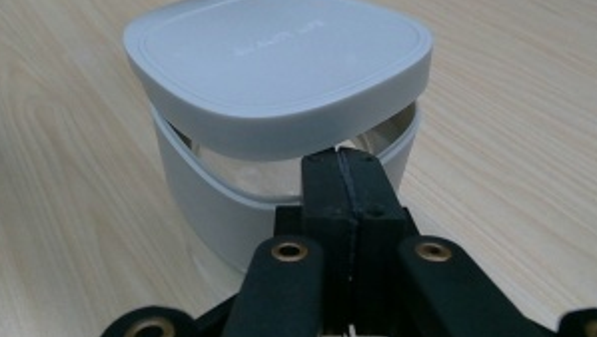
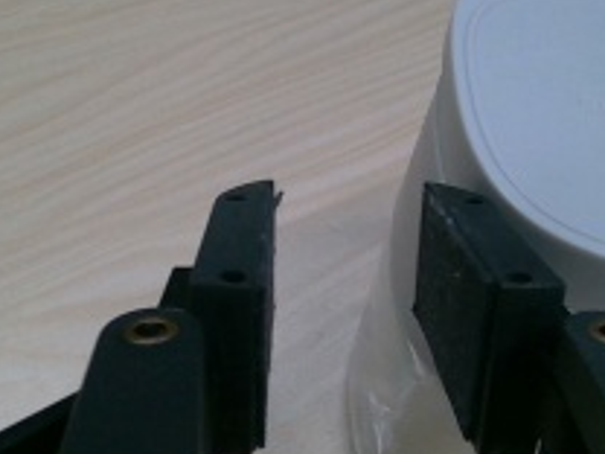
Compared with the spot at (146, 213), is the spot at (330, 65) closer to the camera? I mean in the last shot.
nope
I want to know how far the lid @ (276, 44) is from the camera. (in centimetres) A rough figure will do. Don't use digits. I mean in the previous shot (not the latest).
eleven centimetres
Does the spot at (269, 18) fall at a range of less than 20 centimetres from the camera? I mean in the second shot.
nope
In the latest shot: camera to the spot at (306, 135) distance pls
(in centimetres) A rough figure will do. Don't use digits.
twenty-seven centimetres
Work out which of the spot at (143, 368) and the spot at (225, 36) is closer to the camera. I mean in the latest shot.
the spot at (143, 368)
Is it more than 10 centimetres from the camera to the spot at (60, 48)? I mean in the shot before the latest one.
yep
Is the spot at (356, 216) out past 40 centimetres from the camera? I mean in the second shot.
nope
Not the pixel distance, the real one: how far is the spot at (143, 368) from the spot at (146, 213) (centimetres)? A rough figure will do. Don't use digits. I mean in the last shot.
seventeen centimetres
